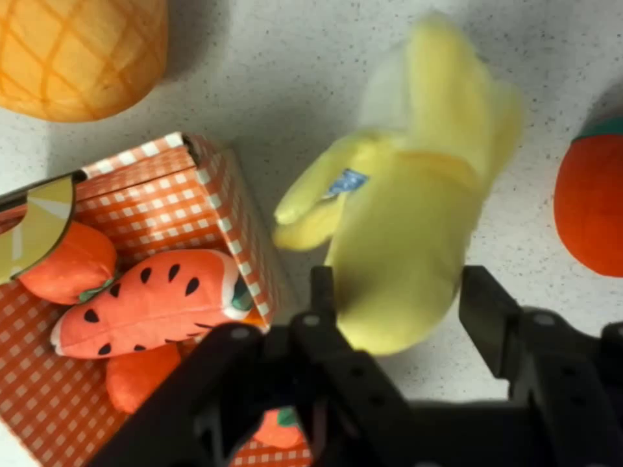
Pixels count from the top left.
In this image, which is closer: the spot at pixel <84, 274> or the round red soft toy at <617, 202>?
The round red soft toy at <617, 202>.
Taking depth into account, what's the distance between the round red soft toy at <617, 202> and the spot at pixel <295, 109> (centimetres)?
Approx. 15.9 centimetres.
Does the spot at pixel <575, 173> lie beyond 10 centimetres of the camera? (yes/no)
Yes.
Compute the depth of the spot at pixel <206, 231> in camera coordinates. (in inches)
Approx. 11.7 inches.
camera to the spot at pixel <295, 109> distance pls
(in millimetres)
Approx. 262 millimetres.
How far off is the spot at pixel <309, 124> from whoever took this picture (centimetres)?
Approx. 26.5 centimetres.
